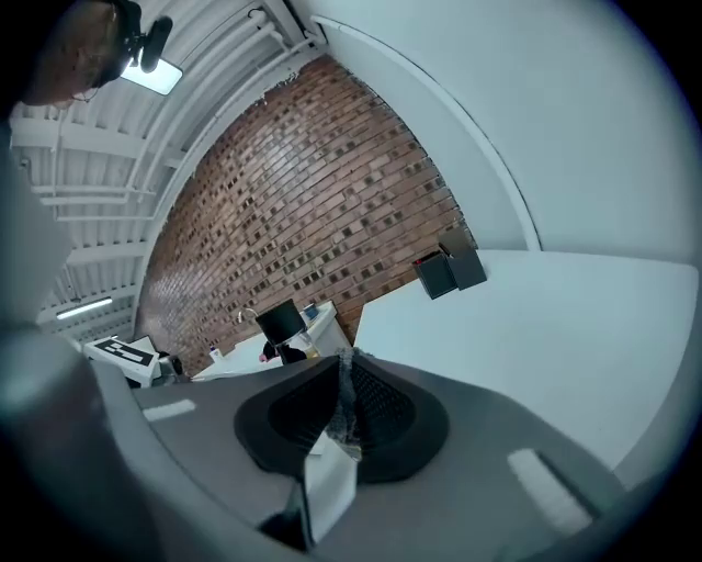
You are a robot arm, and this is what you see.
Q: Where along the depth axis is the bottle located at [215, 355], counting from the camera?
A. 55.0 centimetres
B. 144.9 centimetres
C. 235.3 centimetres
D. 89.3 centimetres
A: D
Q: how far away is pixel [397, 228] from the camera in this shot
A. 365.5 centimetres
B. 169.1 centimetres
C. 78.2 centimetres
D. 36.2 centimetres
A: C
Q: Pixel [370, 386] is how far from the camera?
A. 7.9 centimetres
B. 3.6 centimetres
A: A
